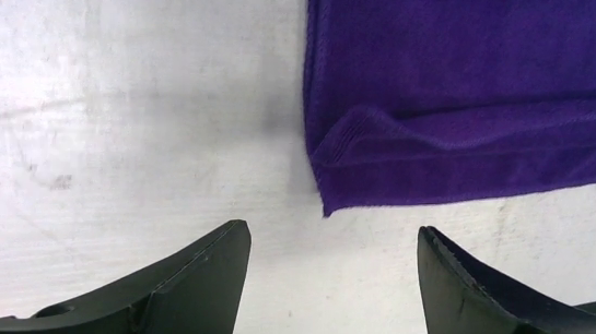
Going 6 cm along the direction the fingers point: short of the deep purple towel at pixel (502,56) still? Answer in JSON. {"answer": true}
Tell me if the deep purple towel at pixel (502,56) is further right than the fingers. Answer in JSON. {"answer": true}
